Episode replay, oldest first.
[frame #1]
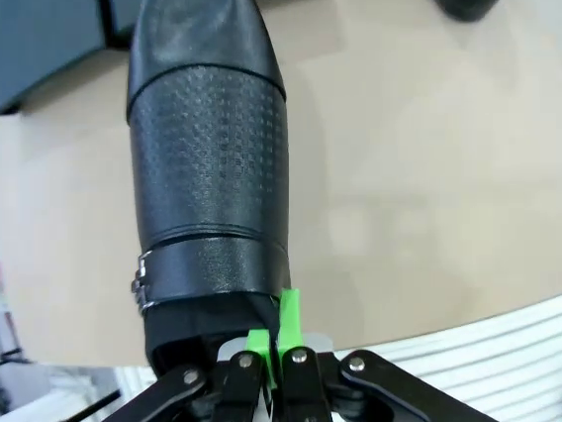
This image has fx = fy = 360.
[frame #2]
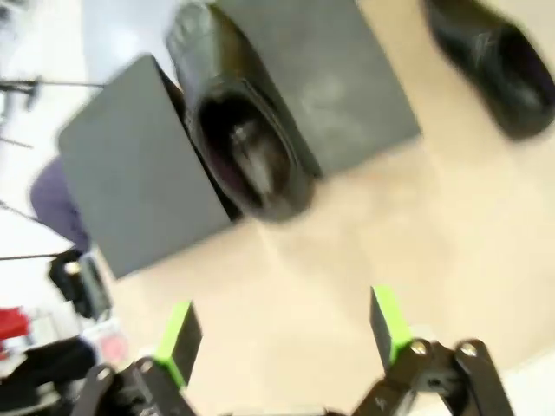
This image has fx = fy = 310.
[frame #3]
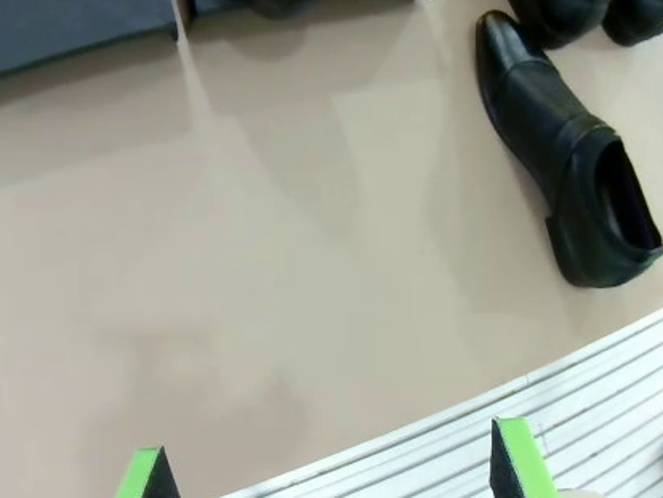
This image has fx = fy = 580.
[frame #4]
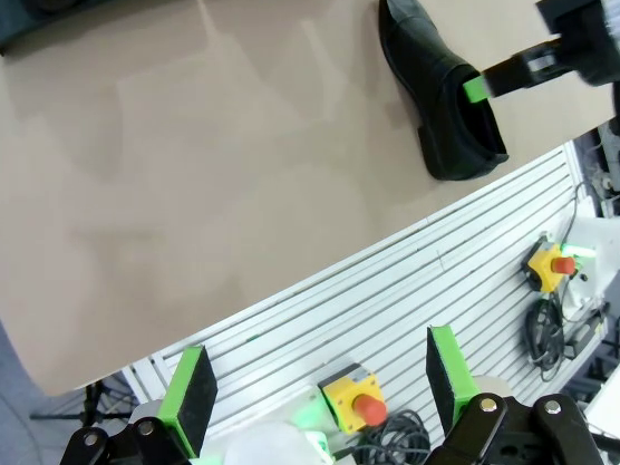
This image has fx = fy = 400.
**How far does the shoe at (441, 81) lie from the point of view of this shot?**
41.8 cm, roughly.

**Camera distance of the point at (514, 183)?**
It's about 75.9 cm away.

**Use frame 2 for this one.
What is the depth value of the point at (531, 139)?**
29.7 cm or so.

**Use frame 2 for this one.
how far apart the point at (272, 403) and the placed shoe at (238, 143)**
About 36.3 cm apart.

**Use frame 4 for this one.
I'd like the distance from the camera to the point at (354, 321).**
Close to 62.1 cm.

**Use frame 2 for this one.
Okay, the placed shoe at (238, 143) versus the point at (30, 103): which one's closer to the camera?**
the placed shoe at (238, 143)

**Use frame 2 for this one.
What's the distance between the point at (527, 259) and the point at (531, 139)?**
Approximately 15.0 cm.

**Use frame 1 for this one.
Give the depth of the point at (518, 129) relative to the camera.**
I'd estimate 29.0 cm.

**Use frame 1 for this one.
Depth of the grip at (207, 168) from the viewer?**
It's 13.6 cm away.

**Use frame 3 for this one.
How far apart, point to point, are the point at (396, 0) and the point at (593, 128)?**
About 21.7 cm apart.

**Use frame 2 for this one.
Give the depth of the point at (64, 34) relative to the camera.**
Maybe 204.7 cm.

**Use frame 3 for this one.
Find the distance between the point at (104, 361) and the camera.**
Estimated at 40.7 cm.

